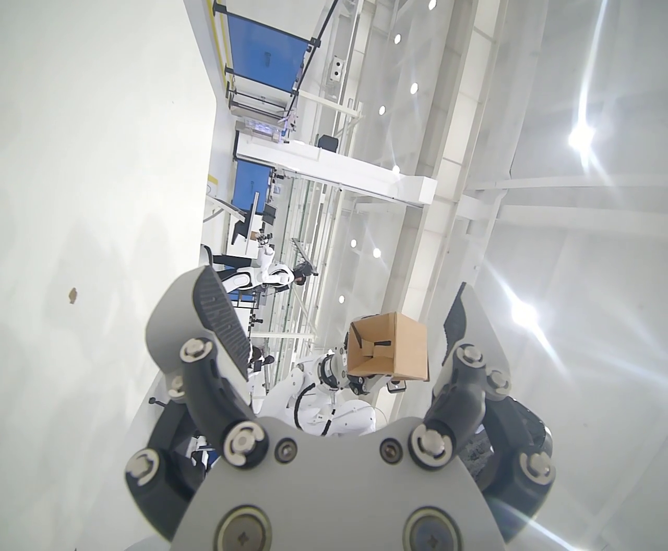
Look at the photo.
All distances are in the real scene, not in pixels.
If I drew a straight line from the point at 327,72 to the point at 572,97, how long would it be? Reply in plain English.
It comes to 4.62 m.
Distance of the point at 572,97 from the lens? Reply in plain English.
Estimated at 2.95 m.
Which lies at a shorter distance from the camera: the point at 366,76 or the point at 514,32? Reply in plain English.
The point at 514,32, by the look of it.
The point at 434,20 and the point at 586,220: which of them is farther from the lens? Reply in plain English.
I'd go with the point at 434,20.
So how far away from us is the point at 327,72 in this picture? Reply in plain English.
5.31 m, roughly.
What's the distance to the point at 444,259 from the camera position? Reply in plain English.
Estimated at 5.05 m.
